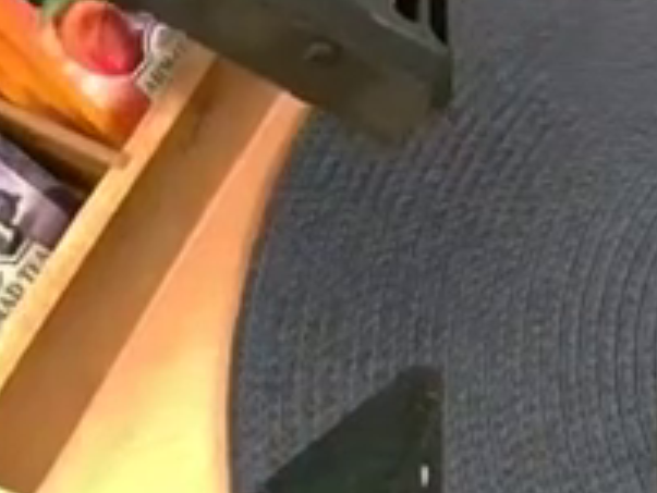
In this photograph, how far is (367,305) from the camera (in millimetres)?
298

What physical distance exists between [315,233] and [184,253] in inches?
1.50

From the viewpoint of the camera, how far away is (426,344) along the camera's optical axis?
0.957ft

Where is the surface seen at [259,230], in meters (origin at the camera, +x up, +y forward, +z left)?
(0.005, 0.311, 0.019)

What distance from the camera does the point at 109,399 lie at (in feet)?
0.981

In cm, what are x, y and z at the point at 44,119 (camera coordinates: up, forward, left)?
(3.3, 28.5, 7.3)

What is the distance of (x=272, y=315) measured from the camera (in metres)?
0.301

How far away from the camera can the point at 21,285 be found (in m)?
0.280

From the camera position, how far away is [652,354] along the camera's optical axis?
0.927 feet

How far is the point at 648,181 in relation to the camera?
302 mm

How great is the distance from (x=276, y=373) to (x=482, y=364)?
56 millimetres

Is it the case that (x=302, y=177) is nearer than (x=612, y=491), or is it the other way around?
(x=612, y=491)

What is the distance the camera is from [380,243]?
0.305 metres

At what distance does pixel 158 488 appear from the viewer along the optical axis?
0.289m

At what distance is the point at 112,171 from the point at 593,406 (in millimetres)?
139

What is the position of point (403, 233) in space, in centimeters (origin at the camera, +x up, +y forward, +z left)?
(0.4, 30.5, -2.2)

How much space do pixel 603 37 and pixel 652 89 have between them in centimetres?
2.3

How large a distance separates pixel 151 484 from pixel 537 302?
0.115 meters

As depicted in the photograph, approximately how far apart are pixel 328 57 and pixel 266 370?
0.433ft
